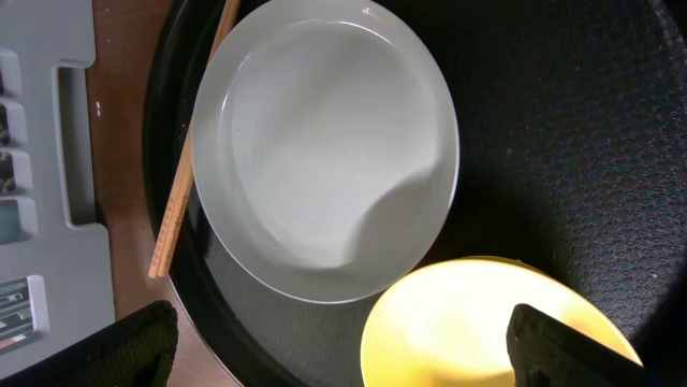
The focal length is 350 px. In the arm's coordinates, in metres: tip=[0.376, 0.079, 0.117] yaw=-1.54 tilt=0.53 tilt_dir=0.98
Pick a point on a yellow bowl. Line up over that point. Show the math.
Yellow bowl: at (440, 316)
Where the gripper would land: (424, 236)
Offset right in the picture ≈ 0.008 m
Offset up in the picture ≈ -0.049 m
Picture right, in the arm's axes = (cos(yaw), sin(yaw)) = (cos(-1.54), sin(-1.54)) = (0.031, -1.000)
Picture up, in the arm's axes = (-sin(yaw), cos(yaw)) = (1.000, 0.031)
Move = offset right * picture right + offset up * picture up = 0.008 * (0.031, -1.000) + (-0.049) * (1.000, 0.031) = (-0.049, -0.010) m
Goal = tip + move = (0.376, 0.079) + (-0.049, -0.010) = (0.327, 0.069) m
Length of the move = sqrt((-0.049)^2 + (-0.010)^2) = 0.050 m
Already lined up (within 0.02 m)? 0.050 >= 0.02, so no
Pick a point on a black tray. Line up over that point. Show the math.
Black tray: at (564, 70)
Where the gripper would land: (424, 236)
Offset right in the picture ≈ 0.060 m
Offset up in the picture ≈ 0.085 m
Picture right, in the arm's axes = (cos(yaw), sin(yaw)) = (cos(-1.54), sin(-1.54)) = (0.031, -1.000)
Picture up, in the arm's axes = (-sin(yaw), cos(yaw)) = (1.000, 0.031)
Move = offset right * picture right + offset up * picture up = 0.060 * (0.031, -1.000) + 0.085 * (1.000, 0.031) = (0.087, -0.057) m
Goal = tip + move = (0.376, 0.079) + (0.087, -0.057) = (0.463, 0.022) m
Length of the move = sqrt(0.087^2 + (-0.057)^2) = 0.104 m
Already lined up (within 0.02 m)? 0.104 >= 0.02, so no
